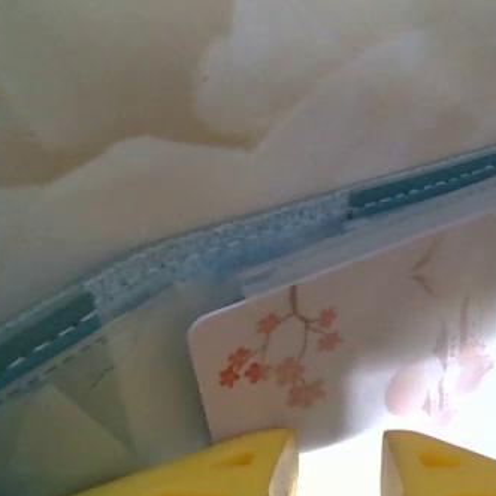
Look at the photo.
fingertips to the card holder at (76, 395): 41 mm
